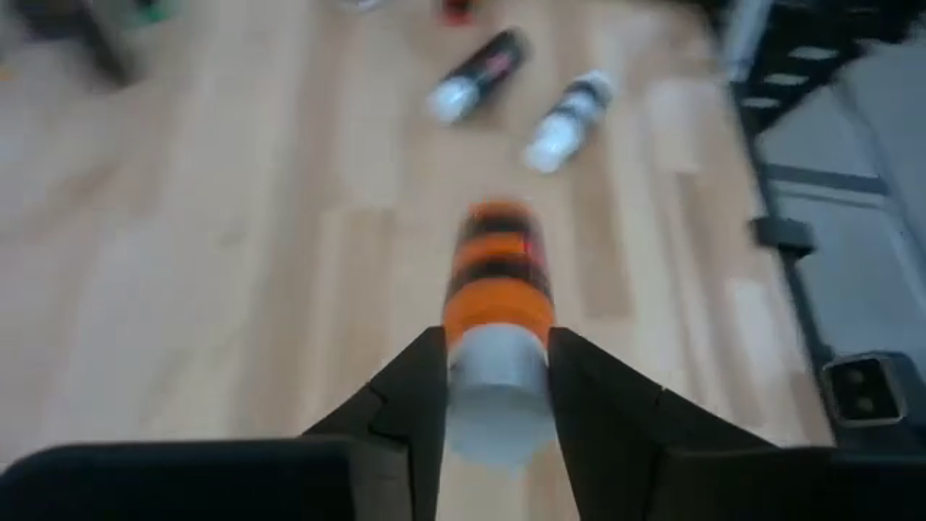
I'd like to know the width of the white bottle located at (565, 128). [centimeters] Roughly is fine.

3 cm

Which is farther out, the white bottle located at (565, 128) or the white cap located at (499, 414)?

I think the white bottle.

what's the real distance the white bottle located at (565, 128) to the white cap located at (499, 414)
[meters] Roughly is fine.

Roughly 0.30 m.

